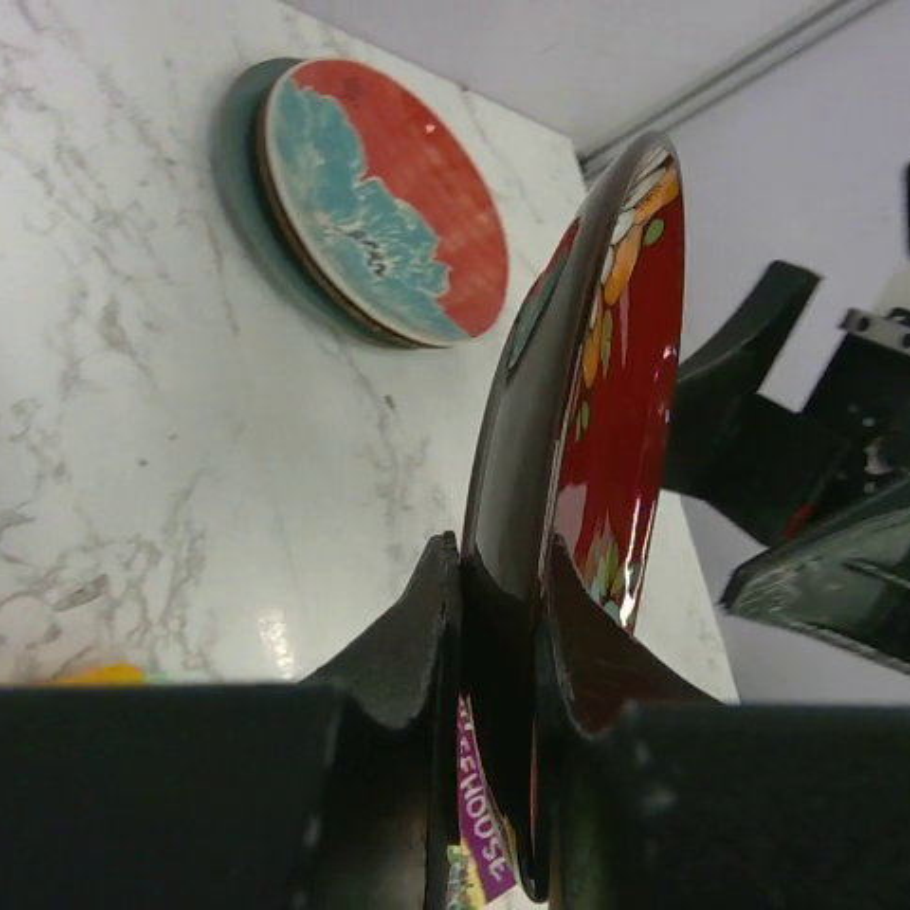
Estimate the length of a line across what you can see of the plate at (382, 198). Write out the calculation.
Actual size ≈ 21.4 cm
Edges: (271, 89), (498, 316)
Size in the image = sqrt((498 - 271)^2 + (316 - 89)^2) = 321 px
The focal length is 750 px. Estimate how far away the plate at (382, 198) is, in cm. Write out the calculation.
Distance = focal length * actual size / size in the image = 750 * 21.4 / 321 = 50.0 cm
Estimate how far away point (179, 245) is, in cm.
42.6
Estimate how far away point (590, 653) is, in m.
0.086
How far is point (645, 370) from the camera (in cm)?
21.0
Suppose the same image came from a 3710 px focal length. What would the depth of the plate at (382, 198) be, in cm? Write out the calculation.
Distance = focal length * actual size / size in the image = 3710 * 21.4 / 321 = 247.3 cm
